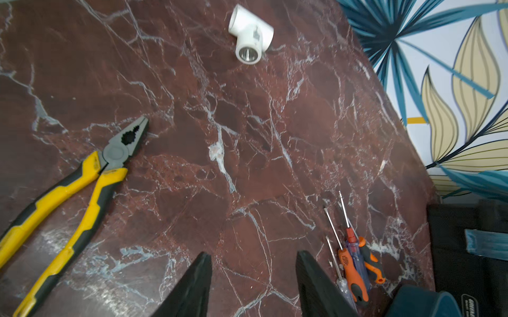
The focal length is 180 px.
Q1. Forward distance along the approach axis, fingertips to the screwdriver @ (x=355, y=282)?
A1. 4.1 inches.

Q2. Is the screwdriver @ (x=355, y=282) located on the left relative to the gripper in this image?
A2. No.

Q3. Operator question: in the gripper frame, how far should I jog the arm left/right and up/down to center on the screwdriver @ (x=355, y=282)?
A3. Right 6.4 inches; down 8.0 inches.

